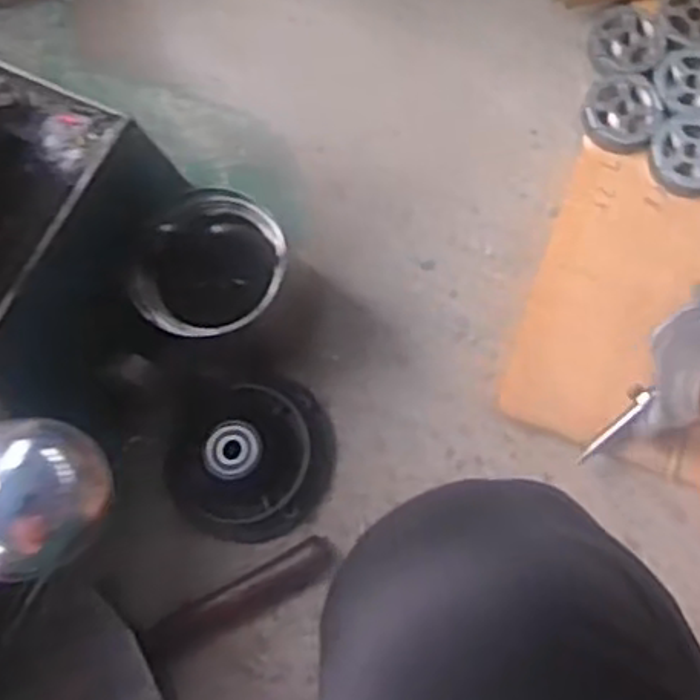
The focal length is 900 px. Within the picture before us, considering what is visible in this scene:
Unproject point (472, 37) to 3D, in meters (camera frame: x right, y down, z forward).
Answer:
(0.130, -0.334, 0.927)

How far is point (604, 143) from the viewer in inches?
33.56

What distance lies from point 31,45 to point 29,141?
0.386 m

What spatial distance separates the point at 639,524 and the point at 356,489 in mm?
260

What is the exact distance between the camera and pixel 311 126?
3.091 feet

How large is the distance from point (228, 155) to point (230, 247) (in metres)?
0.202

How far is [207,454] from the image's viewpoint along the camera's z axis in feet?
2.647

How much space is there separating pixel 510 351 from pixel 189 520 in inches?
12.51

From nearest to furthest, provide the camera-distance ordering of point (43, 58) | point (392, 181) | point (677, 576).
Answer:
point (677, 576) → point (392, 181) → point (43, 58)

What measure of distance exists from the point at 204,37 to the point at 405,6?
0.214 meters

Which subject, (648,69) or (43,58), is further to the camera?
(43,58)

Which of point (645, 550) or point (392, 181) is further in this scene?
point (392, 181)

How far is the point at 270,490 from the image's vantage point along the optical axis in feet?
2.804

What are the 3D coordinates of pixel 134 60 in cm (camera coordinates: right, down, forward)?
(-21.8, -30.4, 96.9)

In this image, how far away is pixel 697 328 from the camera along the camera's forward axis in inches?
27.57

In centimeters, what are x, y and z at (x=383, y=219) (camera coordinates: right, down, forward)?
(3.6, -13.0, 89.5)

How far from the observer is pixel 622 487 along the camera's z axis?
81.5cm

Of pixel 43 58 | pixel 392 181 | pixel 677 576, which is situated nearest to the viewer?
pixel 677 576

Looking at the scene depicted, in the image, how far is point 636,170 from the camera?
2.797 feet

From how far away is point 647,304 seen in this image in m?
0.830

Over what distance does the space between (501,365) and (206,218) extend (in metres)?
0.300

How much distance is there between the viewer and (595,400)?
2.680 ft
